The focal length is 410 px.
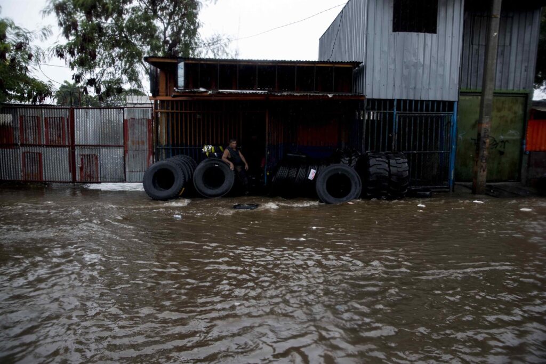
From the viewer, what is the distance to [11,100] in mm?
13609

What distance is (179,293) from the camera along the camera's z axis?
14.9 feet

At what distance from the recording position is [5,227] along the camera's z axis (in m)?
7.57

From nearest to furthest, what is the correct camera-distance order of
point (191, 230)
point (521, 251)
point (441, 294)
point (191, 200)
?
point (441, 294) → point (521, 251) → point (191, 230) → point (191, 200)

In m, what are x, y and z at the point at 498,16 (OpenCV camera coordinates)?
(5.99, -4.39, 10.91)

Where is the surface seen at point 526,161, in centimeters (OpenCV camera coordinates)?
(820, -67, 1333)

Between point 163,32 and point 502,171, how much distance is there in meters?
15.6

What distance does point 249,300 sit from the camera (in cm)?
435

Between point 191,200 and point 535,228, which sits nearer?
point 535,228

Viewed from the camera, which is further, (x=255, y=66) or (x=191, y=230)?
(x=255, y=66)

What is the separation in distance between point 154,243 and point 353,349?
4109 mm

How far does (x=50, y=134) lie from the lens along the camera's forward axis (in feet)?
42.8

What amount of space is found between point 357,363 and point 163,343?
5.27 feet

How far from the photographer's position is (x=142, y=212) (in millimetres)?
9141

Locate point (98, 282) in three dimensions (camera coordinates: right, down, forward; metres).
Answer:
(-2.05, 1.18, 4.85)

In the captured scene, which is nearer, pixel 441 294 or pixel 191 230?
pixel 441 294

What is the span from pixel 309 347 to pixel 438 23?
11450mm

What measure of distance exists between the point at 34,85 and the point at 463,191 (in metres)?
14.4

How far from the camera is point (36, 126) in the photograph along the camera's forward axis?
42.9ft

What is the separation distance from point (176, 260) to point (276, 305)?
6.59ft

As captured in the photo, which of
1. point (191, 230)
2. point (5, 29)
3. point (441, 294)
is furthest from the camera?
point (5, 29)

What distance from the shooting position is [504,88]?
13.2 m

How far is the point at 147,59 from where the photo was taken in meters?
12.1
